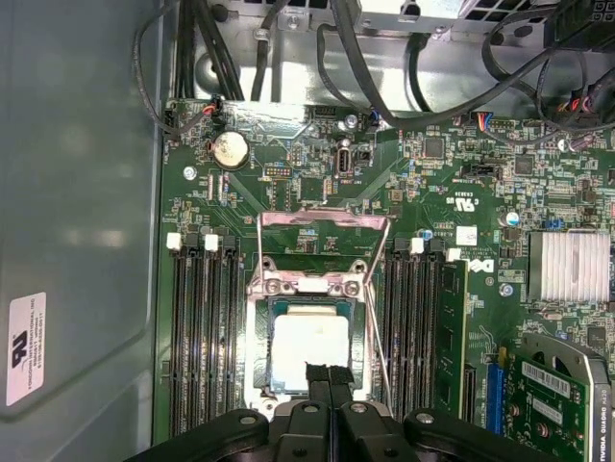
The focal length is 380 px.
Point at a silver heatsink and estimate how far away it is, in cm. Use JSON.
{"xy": [569, 262], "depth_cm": 22.8}
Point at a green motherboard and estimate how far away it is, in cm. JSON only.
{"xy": [466, 197], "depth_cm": 23.6}
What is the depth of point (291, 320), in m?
0.221
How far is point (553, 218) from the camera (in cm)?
23.9
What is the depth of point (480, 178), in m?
0.236
